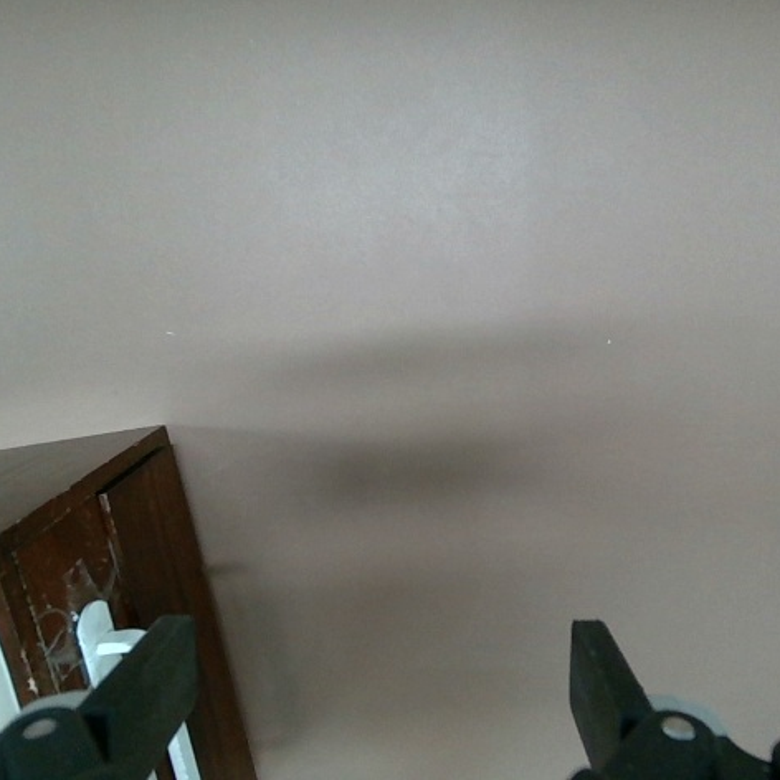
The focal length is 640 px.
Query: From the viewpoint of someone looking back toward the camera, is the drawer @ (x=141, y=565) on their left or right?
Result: Right
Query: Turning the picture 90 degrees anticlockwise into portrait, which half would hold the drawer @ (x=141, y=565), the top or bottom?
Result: Bottom
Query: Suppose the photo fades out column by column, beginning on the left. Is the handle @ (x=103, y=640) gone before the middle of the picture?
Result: Yes
